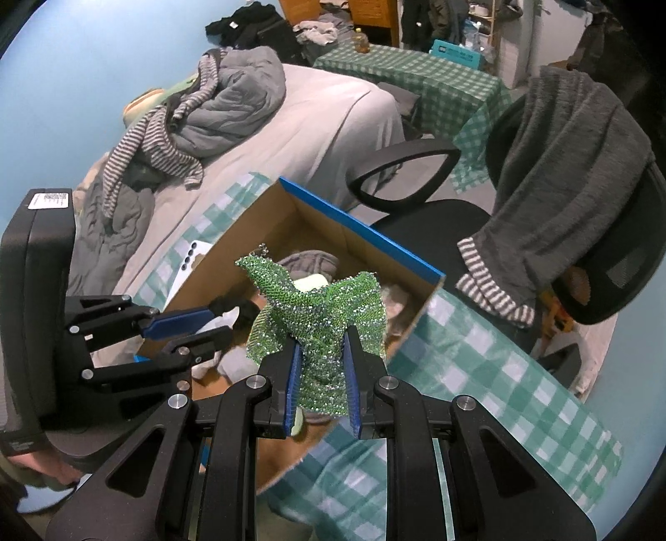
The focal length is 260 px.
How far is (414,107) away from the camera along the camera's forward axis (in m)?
1.134

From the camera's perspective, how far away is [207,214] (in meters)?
0.460

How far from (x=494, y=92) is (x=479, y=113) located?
23.8 centimetres

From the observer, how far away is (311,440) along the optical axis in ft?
0.903

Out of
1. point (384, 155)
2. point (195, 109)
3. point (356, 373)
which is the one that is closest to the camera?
point (356, 373)

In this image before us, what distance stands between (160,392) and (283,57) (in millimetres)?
1996

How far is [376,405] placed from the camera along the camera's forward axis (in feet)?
0.231

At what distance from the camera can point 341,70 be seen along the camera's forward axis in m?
1.275

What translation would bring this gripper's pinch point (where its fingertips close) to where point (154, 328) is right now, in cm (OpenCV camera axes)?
(-11.3, 0.3, 1.3)

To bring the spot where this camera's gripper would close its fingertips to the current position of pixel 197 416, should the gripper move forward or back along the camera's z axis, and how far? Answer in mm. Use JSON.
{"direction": "back", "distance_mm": 65}

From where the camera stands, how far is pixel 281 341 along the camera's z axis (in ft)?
0.409

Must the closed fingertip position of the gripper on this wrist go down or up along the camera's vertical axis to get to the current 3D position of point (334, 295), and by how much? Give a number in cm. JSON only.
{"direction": "up", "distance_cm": 2.4}

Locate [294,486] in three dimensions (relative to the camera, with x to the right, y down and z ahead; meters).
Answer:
(-0.038, 0.292, 0.252)

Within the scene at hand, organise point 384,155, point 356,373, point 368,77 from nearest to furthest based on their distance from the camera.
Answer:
point 356,373
point 384,155
point 368,77

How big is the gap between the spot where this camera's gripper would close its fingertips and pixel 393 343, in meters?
0.193

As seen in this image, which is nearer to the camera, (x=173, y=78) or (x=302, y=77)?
(x=302, y=77)

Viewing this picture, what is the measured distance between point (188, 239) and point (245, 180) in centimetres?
16.0

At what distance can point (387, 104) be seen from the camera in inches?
36.35

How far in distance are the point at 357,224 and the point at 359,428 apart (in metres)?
0.210

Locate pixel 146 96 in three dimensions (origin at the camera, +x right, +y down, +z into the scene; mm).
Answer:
(-1135, -1112, 1076)

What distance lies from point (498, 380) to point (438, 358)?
0.092 metres

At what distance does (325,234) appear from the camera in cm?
35.7

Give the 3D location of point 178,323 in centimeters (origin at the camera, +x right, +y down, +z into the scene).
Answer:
(-10.2, 3.8, 15.9)

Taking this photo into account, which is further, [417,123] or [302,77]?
[417,123]

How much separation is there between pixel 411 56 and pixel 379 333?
1784 millimetres

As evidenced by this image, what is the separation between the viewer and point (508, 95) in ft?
3.119

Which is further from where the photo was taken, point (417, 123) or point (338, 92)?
point (417, 123)
